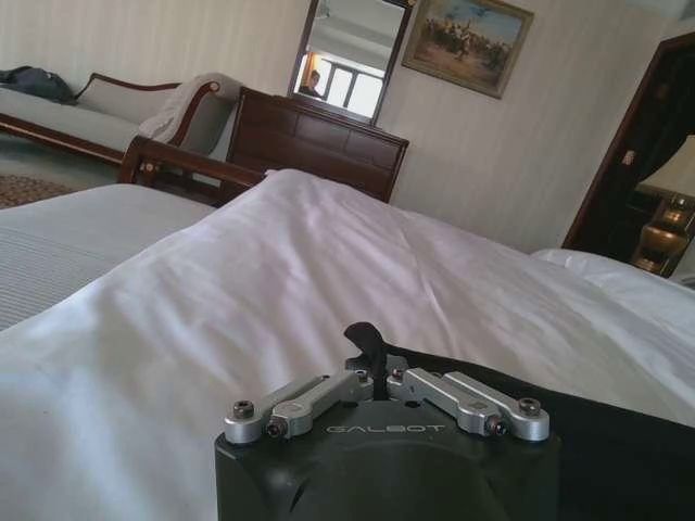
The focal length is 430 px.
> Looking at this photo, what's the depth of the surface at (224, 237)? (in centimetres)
approximately 63.0 cm
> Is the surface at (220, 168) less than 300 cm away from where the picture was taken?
yes
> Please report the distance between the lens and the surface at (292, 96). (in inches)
approximately 125.3 in
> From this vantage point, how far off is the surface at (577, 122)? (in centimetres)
approximately 331.1 cm
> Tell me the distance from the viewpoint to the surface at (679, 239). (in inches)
approximately 85.8 in
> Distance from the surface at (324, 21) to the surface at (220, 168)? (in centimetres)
approximately 216.5 cm
